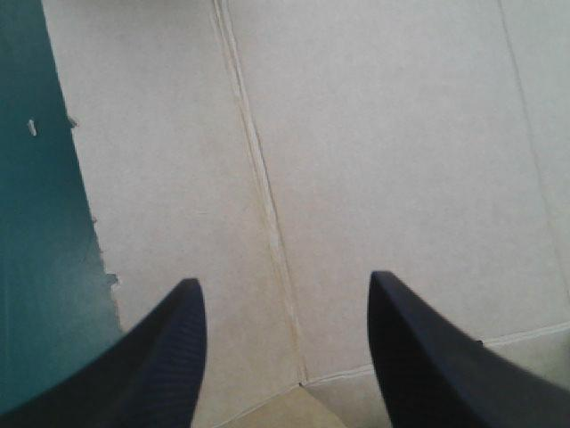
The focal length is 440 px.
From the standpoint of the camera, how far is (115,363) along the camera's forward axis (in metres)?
0.078

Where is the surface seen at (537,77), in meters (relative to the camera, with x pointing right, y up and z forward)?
(0.164, 0.074, 0.285)

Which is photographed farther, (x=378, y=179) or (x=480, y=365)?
(x=378, y=179)

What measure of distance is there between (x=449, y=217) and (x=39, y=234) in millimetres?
264

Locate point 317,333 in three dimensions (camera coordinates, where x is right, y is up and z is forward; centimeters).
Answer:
(2.3, -9.1, 28.6)

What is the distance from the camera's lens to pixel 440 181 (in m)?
0.285

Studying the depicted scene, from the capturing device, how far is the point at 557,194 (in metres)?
0.284

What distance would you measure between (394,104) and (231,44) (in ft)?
0.372

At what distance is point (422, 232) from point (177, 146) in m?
0.168

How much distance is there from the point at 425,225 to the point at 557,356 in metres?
0.118

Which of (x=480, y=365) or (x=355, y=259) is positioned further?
(x=355, y=259)

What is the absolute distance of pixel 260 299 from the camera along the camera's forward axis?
0.940 feet

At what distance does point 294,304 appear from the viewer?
28.6 cm

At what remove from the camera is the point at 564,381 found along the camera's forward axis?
0.284 m

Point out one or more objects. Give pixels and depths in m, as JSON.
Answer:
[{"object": "box", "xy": [392, 151], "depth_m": 0.286}]

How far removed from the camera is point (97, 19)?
289 mm

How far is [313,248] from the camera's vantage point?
0.938 ft
